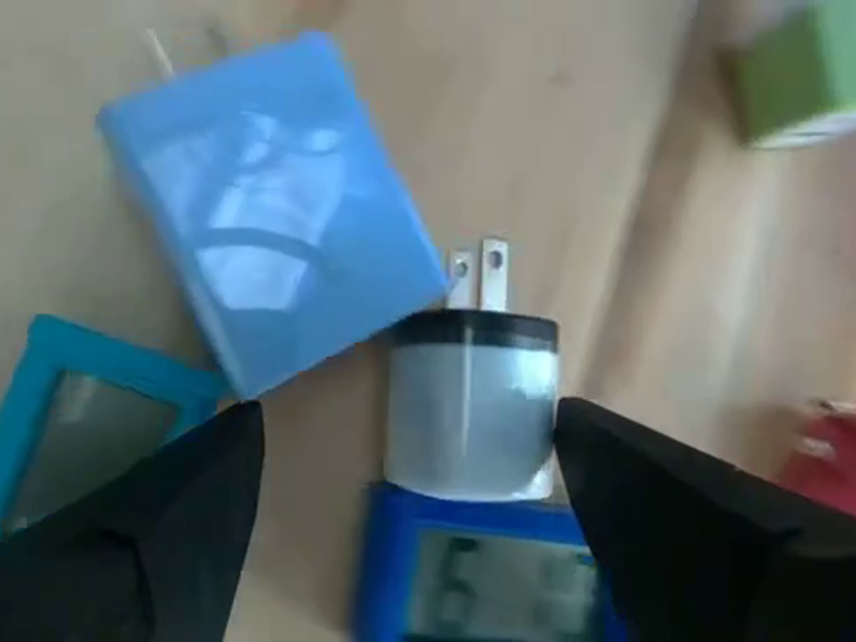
From the viewpoint of someone facing the lens, which side is the teal flat rectangle near (52, 444) on when compared to the lavender block near (275, 197), left or right? -> Right.
To slide the lavender block near (275, 197) toward the centre of the photo, which side of it should you push on, left or right? -> Left.
A curtain drawn sideways across the camera's view hides the teal flat rectangle near (52, 444) sooner than the grey plug cube near (471, 402). Was it drawn from the right or left? -> Left.
